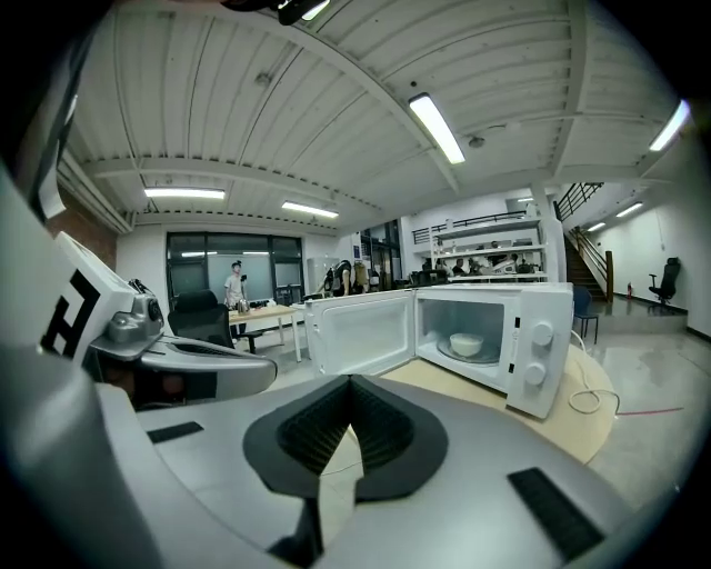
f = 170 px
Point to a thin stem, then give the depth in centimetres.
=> I don't see a thin stem.
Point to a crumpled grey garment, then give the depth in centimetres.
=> No crumpled grey garment in view, so I can't say.
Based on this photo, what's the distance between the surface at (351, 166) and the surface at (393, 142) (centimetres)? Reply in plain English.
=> Measured in 3D, the distance from the surface at (351, 166) to the surface at (393, 142) is 76.0 cm.
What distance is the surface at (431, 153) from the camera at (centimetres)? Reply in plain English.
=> The depth at the surface at (431, 153) is 179.3 cm.
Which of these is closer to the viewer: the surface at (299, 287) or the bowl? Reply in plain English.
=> Of the surface at (299, 287) and the bowl, the one in front from the camera's view is the bowl.
